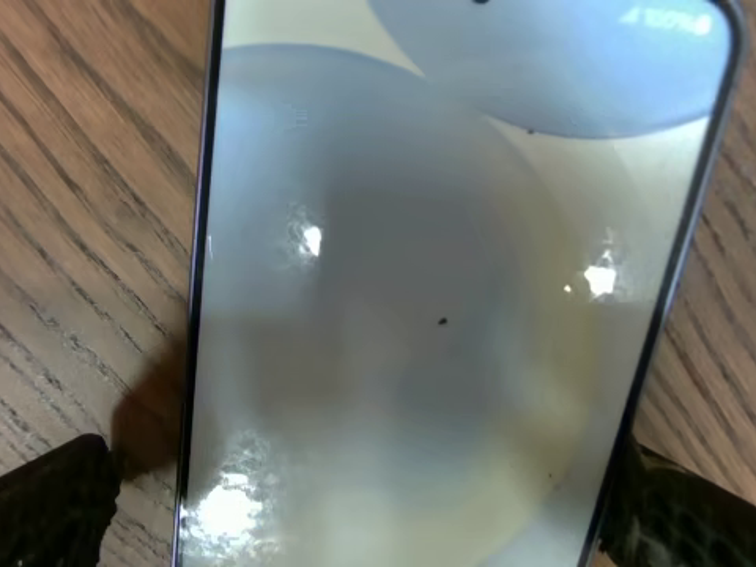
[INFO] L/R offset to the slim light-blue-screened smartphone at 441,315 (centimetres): 1.4 right
